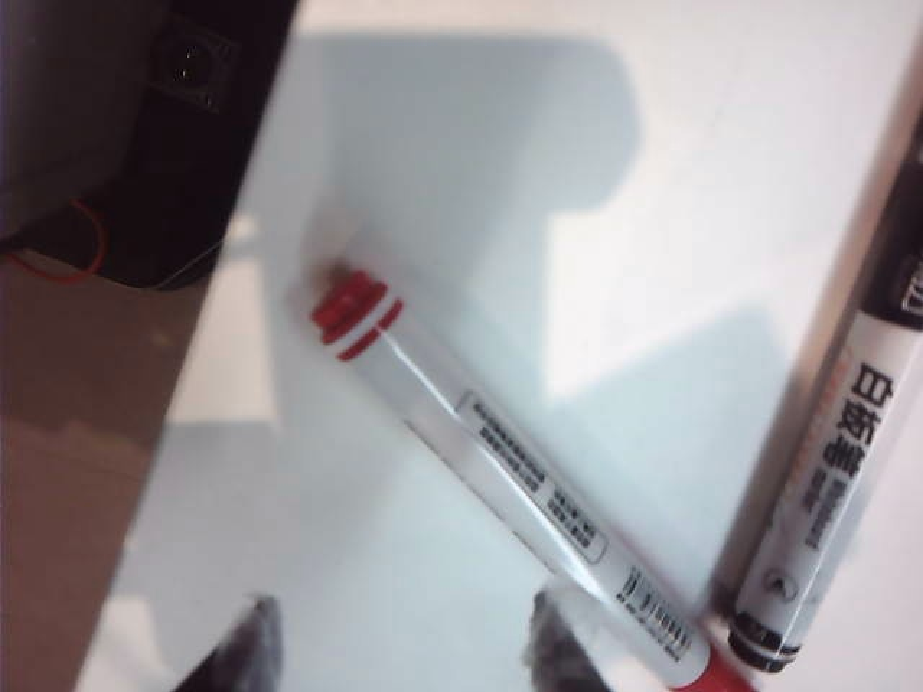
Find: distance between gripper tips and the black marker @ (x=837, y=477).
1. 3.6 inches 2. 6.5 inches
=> 1
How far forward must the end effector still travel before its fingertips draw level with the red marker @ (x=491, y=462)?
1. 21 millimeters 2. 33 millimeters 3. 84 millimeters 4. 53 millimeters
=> 2
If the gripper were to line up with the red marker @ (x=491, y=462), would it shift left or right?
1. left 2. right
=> 2
